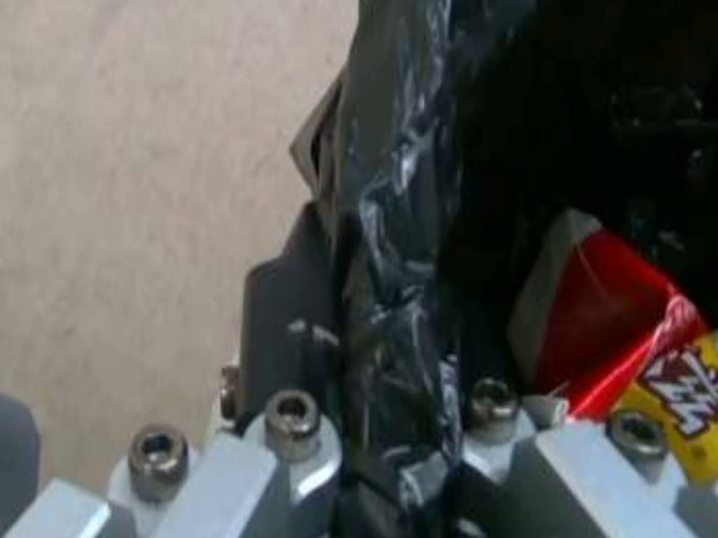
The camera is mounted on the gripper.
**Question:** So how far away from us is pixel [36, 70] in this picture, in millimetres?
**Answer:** Estimated at 856 millimetres.

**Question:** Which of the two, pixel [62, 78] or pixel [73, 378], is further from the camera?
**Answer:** It's pixel [62, 78].

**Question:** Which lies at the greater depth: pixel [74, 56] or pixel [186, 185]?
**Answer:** Pixel [74, 56] sits farther back.

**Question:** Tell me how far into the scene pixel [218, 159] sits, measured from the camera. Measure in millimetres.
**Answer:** Depth: 741 millimetres.

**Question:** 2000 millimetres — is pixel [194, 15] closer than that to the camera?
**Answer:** yes

